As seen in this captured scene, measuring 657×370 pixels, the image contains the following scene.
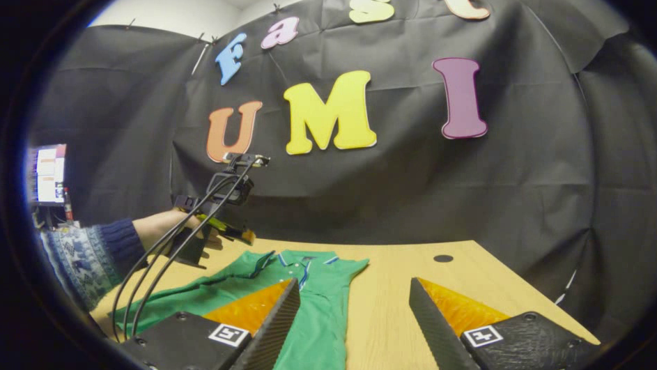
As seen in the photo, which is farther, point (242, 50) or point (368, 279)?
point (242, 50)

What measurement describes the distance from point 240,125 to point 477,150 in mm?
948

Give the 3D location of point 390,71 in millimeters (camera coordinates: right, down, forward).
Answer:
(200, -444, 651)

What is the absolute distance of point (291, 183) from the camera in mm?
828

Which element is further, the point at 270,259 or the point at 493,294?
the point at 270,259

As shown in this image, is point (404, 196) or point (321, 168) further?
point (321, 168)

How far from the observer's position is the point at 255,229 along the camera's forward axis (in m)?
0.910

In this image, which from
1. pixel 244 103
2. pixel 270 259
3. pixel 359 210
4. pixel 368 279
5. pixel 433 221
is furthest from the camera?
pixel 244 103

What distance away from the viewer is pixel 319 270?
19.99 inches

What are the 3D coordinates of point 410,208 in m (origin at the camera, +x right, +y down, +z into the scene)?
(0.262, 0.088, 0.682)

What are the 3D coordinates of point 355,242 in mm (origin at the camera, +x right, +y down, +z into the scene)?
(93, 234, 765)

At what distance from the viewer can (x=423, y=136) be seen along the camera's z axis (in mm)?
622

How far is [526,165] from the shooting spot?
47.1 cm

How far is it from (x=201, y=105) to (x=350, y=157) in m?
0.951

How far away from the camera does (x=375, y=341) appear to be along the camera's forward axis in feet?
0.797

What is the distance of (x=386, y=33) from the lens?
2.133ft

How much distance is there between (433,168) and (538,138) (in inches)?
14.98

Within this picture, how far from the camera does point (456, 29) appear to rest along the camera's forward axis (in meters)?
0.513

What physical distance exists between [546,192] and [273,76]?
3.829ft

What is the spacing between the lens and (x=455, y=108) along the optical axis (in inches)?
21.94

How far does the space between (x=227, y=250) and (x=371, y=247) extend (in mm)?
487

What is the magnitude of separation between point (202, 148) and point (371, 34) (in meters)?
0.962

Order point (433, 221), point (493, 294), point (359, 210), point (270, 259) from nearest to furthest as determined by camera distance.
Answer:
point (493, 294), point (270, 259), point (433, 221), point (359, 210)
